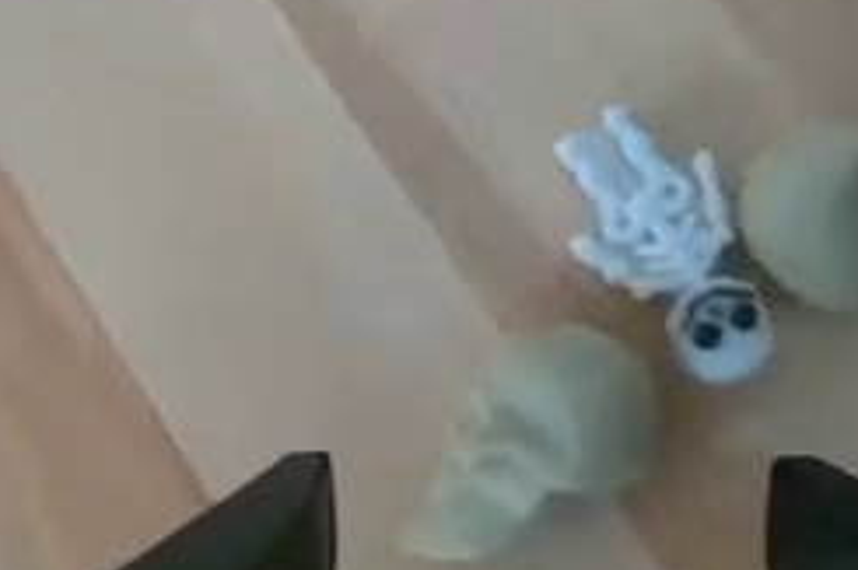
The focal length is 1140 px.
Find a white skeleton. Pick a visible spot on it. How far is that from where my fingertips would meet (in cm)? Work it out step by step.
Where the fingertips would meet: at (557, 506), depth ≈ 11.0 cm
White skeleton: at (663, 232), depth ≈ 13.1 cm
Forward = object depth − fingertip depth = 13.1 − 11.0 = 2.1 cm
Right of the fingertips ≈ 1.4 cm
Down from the fingertips ≈ -2.8 cm
Distance = √(forward² + right² + down²) = √(2.1² + 1.4² + (-2.8)²) = 3.8 cm
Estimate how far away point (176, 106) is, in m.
0.151
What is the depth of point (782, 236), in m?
0.126
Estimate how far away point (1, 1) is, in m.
0.155
